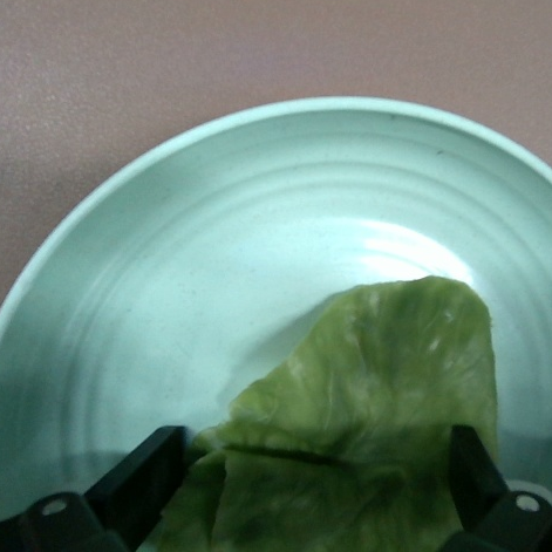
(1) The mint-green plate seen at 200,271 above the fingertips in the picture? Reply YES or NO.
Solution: YES.
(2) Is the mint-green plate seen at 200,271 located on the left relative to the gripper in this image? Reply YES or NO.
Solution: YES.
